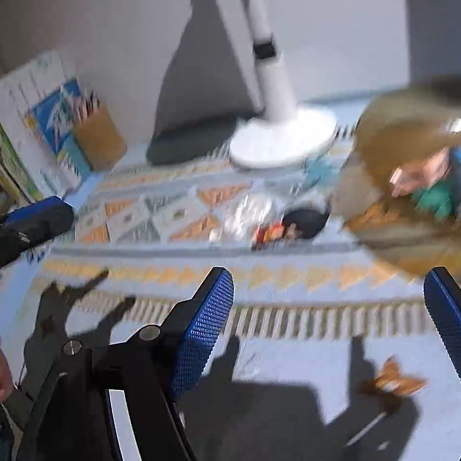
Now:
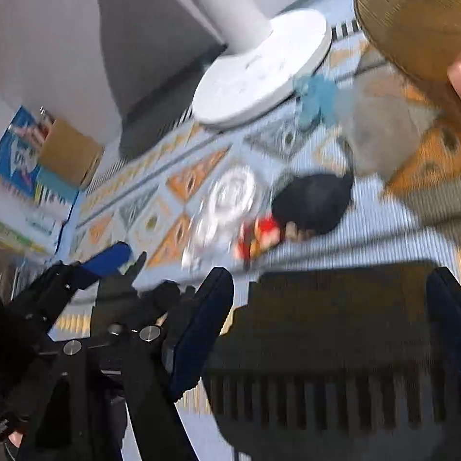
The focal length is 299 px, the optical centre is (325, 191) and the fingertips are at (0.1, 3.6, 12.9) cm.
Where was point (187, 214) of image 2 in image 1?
[213, 215]
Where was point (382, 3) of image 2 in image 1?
[369, 128]
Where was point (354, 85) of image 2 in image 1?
[340, 172]
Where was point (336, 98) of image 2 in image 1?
[328, 176]
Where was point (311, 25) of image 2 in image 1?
[326, 121]
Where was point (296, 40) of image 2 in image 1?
[312, 129]
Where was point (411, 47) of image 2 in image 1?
[377, 157]
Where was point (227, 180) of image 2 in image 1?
[252, 201]
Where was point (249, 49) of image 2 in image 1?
[280, 123]
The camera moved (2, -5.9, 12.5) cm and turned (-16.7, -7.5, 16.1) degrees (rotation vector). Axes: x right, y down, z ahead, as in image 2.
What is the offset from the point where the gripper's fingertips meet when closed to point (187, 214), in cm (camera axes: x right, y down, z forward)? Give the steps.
Same point in image 1: (213, 215)
Lens distortion: significant, but it mostly cancels in the depth
Without the rotation = (213, 215) rotated by (16.7, 7.5, -16.1) degrees = (254, 153)
Disparity in x = 254 - 187 = 67 px
Pixels from centre = 254 - 325 = -71 px
Depth = (focal length · move right - pixels from centre · move ahead) / disparity = (299 · 2 - (-71) · 12.5) / 67 = (598 - (-887.5)) / 67 = 1485.5 / 67 = 22.2 cm
Right of the camera ≈ -11.1 cm
Down from the camera ≈ 1.8 cm
Offset = (right, down, depth) - fingertips = (-11.1, 1.8, 22.2) - (0.1, 3.6, 12.9) = (-11.2, -1.8, 9.3) cm
Would the fingertips close on that exact spot? no
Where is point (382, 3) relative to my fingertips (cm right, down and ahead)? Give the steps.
Same point in image 1: (369, 128)
Lens distortion: too large to triangulate
Estimated depth ≈ 13.6 cm
Right of the camera ≈ 3.0 cm
Down from the camera ≈ -10.2 cm
Offset = (right, down, depth) - fingertips = (3.0, -10.2, 13.6) - (0.1, 3.6, 12.9) = (2.9, -13.8, 0.7) cm
Would the fingertips close on that exact spot? no
